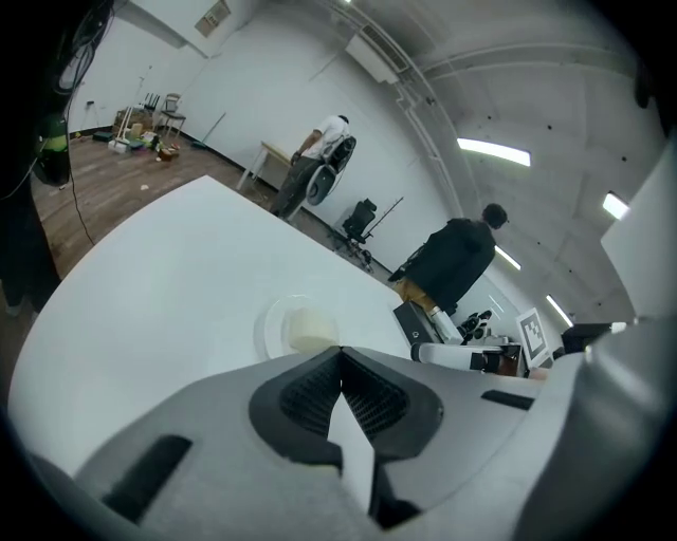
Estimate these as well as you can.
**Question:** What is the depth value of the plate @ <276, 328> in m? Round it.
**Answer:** 0.2

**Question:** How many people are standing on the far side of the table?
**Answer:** There are two people there.

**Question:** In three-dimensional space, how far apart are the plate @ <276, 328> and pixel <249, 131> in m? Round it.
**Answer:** 3.4

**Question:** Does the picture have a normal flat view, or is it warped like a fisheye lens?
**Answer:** Warped, with dark rounded corners.

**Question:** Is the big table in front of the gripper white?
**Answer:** Yes, it's white.

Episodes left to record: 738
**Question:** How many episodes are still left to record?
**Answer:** There are 738 episodes left to record.

